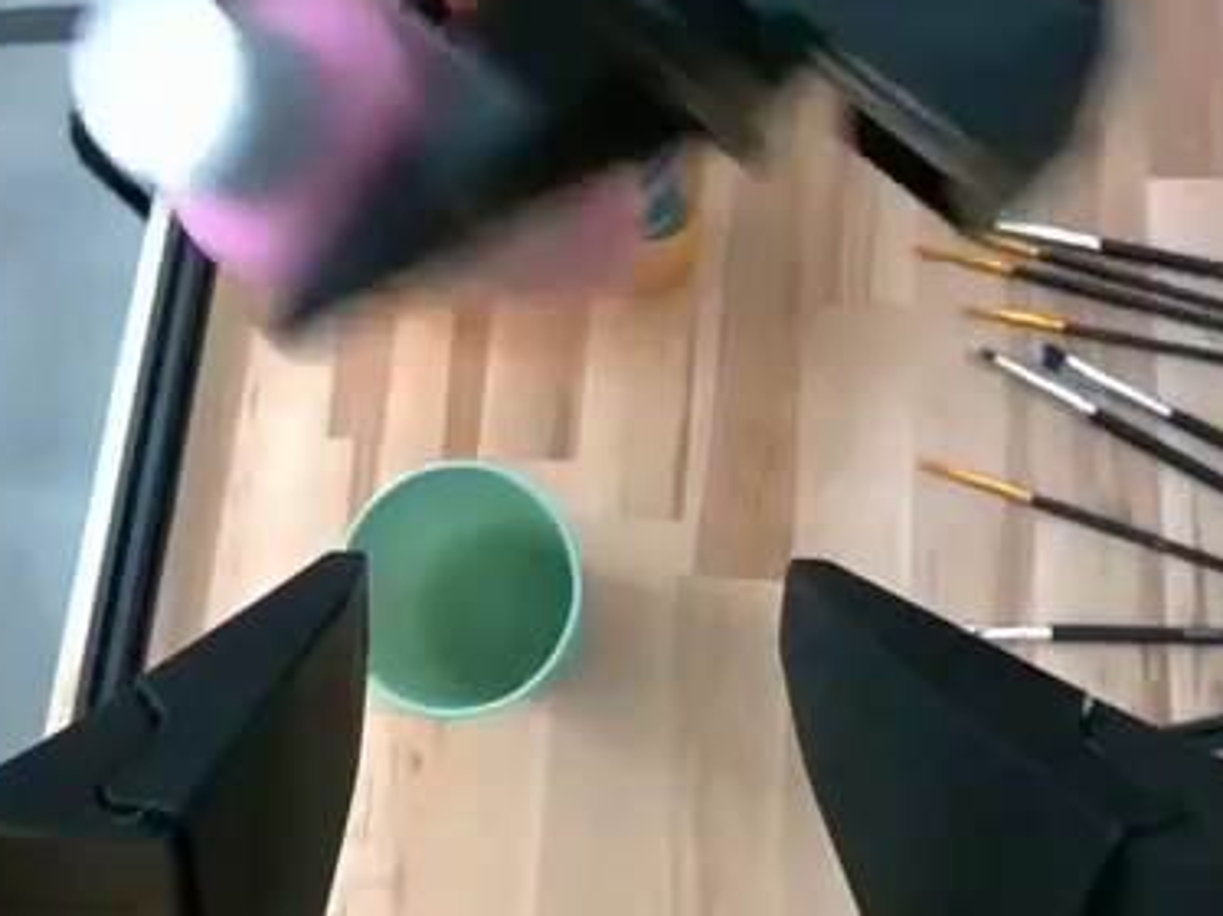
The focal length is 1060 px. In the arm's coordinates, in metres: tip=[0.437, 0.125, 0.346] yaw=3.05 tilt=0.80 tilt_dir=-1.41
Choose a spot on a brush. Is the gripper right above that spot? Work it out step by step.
Brush: at (976, 479)
Going straight down, the gripper lands at: (734, 830)
Offset right in the picture ~ 0.105 m
Offset up in the picture ~ 0.126 m
Picture right, in the arm's axes = (cos(yaw), sin(yaw)) = (cos(3.05), sin(3.05)) = (-0.996, 0.091)
Picture up, in the arm's axes = (-sin(yaw), cos(yaw)) = (-0.091, -0.996)
Move = offset right * picture right + offset up * picture up = 0.105 * (-0.996, 0.091) + 0.126 * (-0.091, -0.996) = (-0.116, -0.116) m
Target = tip + move = (0.437, 0.125) + (-0.116, -0.116) = (0.321, 0.009) m
Length of the move = sqrt((-0.116)**2 + (-0.116)**2) = 0.164 m
Lined up (within 0.02 m)? 0.164 >= 0.02, so no
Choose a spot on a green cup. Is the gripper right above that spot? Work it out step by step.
Green cup: at (459, 531)
Going straight down, the gripper lands at: (734, 830)
Offset right in the picture ~ -0.087 m
Offset up in the picture ~ 0.102 m
Picture right, in the arm's axes = (cos(yaw), sin(yaw)) = (cos(3.05), sin(3.05)) = (-0.996, 0.091)
Picture up, in the arm's axes = (-sin(yaw), cos(yaw)) = (-0.091, -0.996)
Move = offset right * picture right + offset up * picture up = -0.087 * (-0.996, 0.091) + 0.102 * (-0.091, -0.996) = (0.077, -0.110) m
Target = tip + move = (0.437, 0.125) + (0.077, -0.110) = (0.514, 0.015) m
Length of the move = sqrt(0.077**2 + (-0.110)**2) = 0.134 m
Lined up (within 0.02 m)? 0.134 >= 0.02, so no
